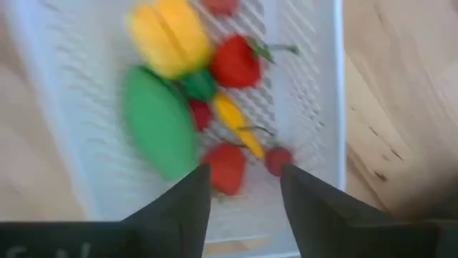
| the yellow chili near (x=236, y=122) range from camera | 20.0 centimetres. |
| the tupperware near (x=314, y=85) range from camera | 19.8 centimetres. |
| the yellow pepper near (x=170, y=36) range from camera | 14.8 centimetres. |
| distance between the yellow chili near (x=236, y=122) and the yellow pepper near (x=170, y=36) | 8.7 centimetres. |
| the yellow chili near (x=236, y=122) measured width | 1.6 centimetres. |
